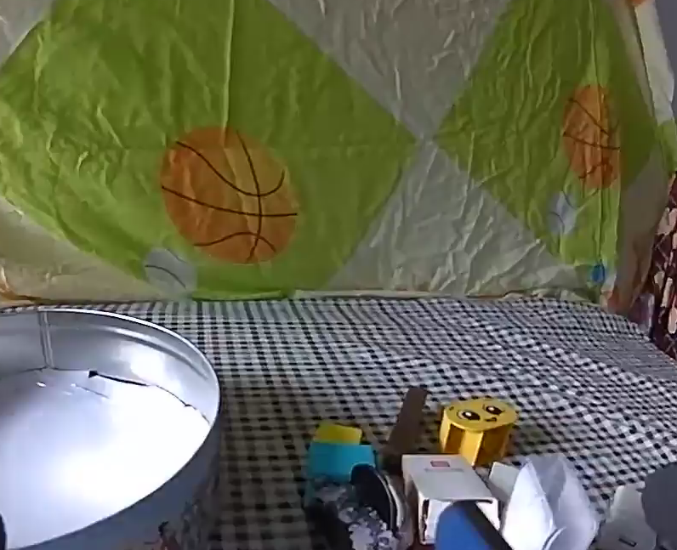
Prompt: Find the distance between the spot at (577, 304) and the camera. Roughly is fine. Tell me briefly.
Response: The spot at (577, 304) lies at roughly 72 centimetres from the camera.

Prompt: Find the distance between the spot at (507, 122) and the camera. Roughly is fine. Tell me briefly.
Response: The spot at (507, 122) lies at roughly 66 centimetres from the camera.

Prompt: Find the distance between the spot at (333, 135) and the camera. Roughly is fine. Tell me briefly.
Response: The spot at (333, 135) lies at roughly 58 centimetres from the camera.

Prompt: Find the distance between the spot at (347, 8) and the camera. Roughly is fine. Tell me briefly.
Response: The spot at (347, 8) lies at roughly 55 centimetres from the camera.

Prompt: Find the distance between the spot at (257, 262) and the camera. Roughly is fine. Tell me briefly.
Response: The spot at (257, 262) lies at roughly 60 centimetres from the camera.

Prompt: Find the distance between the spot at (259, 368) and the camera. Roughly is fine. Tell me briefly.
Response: The spot at (259, 368) lies at roughly 45 centimetres from the camera.

